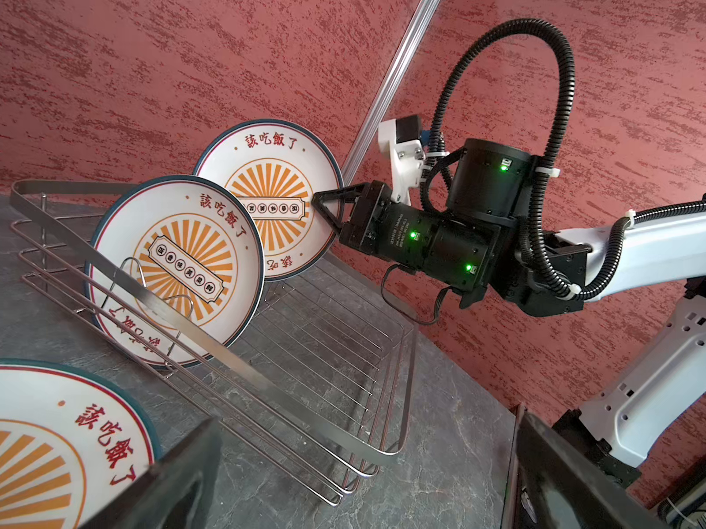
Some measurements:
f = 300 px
- Does the spot at pixel (249, 482) or the spot at pixel (587, 105) sit farther from the camera? Reply in plain English.
- Probably the spot at pixel (587, 105).
- Nearer to camera: the spot at pixel (639, 250), or the spot at pixel (703, 32)? Reply in plain English.
- The spot at pixel (639, 250) is nearer.
- Give me the difference in range between the spot at pixel (643, 155) and the spot at pixel (412, 153), the first being farther. Reply in plain English.
- Roughly 25.9 centimeters farther from the camera.
